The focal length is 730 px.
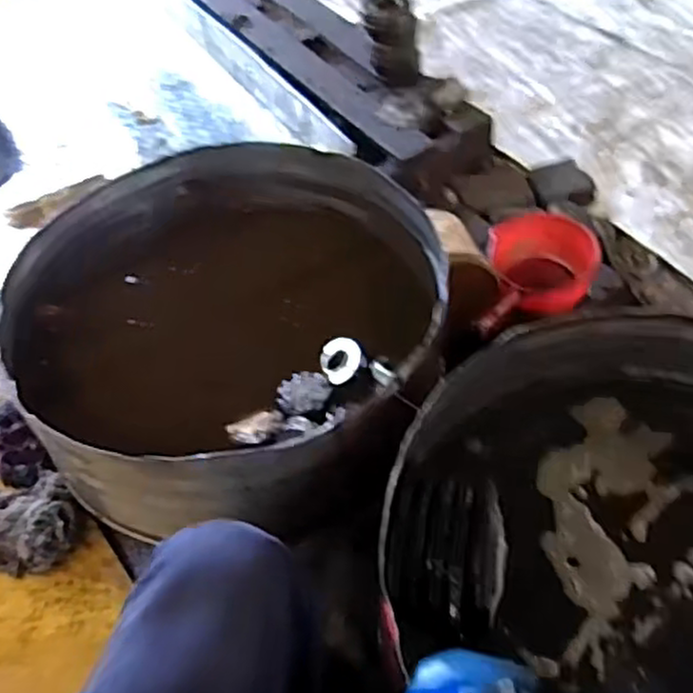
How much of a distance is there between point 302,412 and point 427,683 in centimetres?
33.0

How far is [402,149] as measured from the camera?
1357 millimetres

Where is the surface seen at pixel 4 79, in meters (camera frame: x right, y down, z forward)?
(-0.737, -0.575, 1.573)

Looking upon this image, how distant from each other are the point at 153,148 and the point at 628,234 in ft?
2.962

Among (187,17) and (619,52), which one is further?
(619,52)

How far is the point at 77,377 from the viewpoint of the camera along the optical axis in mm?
907

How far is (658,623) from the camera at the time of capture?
691mm

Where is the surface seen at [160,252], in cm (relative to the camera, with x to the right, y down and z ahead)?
(-25.0, -12.6, 98.0)

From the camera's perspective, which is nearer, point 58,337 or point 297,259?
point 58,337

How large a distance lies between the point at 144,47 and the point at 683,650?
4.832 ft

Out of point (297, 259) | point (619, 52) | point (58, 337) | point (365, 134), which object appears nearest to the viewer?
point (58, 337)

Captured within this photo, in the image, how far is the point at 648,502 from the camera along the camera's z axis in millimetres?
776

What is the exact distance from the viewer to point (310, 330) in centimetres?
105.5

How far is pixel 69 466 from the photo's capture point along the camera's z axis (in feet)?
2.830

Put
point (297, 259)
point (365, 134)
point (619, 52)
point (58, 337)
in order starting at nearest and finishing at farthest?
point (58, 337), point (297, 259), point (365, 134), point (619, 52)

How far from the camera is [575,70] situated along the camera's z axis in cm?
167.5

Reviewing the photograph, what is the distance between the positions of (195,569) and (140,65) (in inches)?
51.25

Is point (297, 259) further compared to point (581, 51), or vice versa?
point (581, 51)

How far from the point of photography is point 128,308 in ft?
3.122

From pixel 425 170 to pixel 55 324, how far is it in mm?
752

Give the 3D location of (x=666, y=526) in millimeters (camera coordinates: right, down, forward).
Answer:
(331, 187, 755)

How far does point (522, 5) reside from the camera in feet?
5.958
